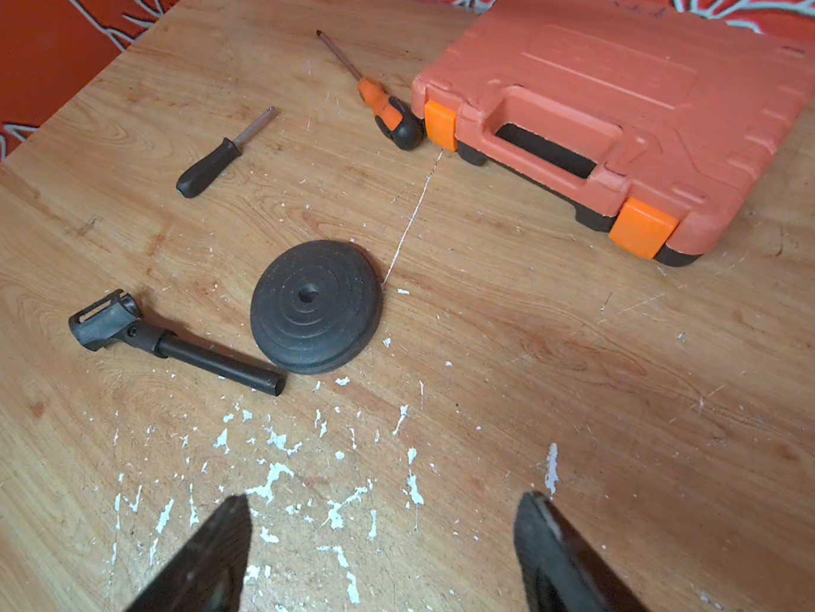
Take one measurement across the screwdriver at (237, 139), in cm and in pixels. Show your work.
True size ≈ 13.8 cm
Opposite edges: (181, 193), (272, 106)
Apparent size = √((272 − 181)² + (193 − 106)²) = 126 px
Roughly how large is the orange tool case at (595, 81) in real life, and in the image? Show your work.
True size ≈ 26.7 cm
Opposite edges: (480, 16), (761, 174)
Apparent size = √((761 − 480)² + (174 − 16)²) = 322 px
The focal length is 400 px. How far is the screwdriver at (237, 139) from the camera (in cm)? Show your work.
Depth = focal length × true size / apparent size = 400 × 13.8 / 126 = 43.8 cm
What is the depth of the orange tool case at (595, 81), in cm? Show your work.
Depth = focal length × true size / apparent size = 400 × 26.7 / 322 = 33.2 cm
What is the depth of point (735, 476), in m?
0.239
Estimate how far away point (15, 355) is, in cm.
38.0
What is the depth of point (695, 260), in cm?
30.4
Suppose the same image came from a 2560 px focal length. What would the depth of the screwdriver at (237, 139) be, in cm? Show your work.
Depth = focal length × true size / apparent size = 2560 × 13.8 / 126 = 280.4 cm
